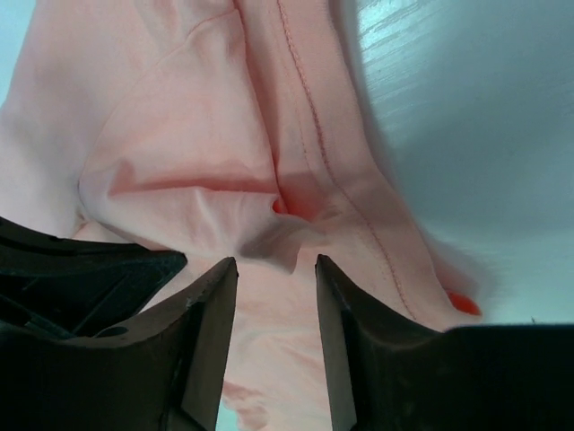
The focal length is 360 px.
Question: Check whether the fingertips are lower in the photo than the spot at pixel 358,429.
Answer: No

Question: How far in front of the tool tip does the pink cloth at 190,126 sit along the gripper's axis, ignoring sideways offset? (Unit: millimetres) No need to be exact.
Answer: 57 mm

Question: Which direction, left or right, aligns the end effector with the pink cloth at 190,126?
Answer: Left

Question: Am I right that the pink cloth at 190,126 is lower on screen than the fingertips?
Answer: No

